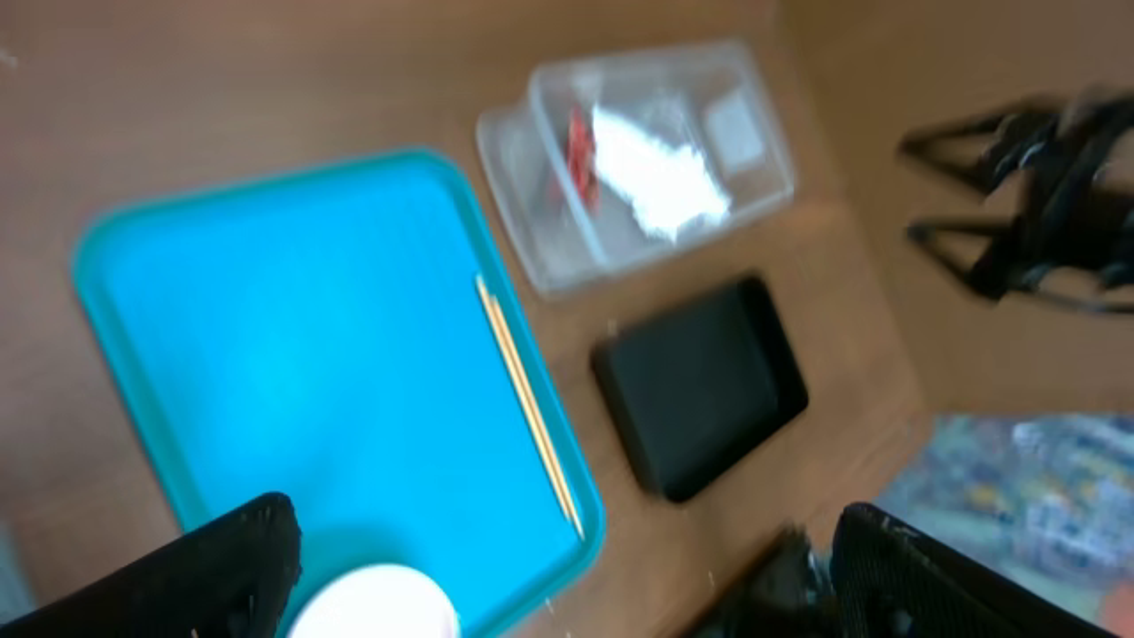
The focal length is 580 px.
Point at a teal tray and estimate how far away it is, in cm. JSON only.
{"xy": [277, 291], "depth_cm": 44.5}
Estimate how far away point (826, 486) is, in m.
0.76
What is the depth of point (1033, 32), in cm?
69.7
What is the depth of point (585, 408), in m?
0.58
